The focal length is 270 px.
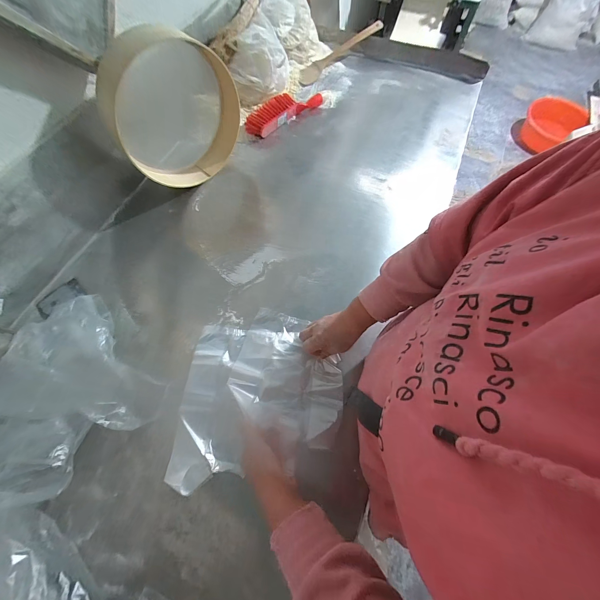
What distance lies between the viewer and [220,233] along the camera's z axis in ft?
2.212

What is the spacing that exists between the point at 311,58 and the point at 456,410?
1.286 meters

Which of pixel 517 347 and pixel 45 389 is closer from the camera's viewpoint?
pixel 517 347

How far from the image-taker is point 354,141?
824mm

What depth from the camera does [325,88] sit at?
955 millimetres

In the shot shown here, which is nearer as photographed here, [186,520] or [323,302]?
[186,520]

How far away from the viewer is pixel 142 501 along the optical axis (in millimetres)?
444

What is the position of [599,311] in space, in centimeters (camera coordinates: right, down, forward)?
(15.5, 0.6, 13.9)

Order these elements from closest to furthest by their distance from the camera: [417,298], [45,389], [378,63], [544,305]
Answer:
[544,305]
[417,298]
[45,389]
[378,63]

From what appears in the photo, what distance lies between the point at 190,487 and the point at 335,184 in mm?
767

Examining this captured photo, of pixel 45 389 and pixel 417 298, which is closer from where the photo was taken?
pixel 417 298

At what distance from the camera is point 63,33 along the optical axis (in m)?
0.450

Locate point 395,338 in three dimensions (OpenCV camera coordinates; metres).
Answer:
(0.129, 0.052, 0.363)

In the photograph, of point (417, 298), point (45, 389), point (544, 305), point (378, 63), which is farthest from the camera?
point (378, 63)

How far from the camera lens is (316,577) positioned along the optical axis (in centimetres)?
26.5

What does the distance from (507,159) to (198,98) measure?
2.409 metres

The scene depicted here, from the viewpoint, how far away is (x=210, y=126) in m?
0.823

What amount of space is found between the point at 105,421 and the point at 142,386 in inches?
2.85

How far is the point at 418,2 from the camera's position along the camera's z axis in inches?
69.86

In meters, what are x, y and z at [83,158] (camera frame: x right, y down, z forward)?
(-0.501, -0.328, 0.621)

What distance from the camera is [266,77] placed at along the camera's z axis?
2.738ft

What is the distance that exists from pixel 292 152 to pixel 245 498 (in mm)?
873

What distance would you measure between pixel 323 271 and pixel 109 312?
48.3 centimetres
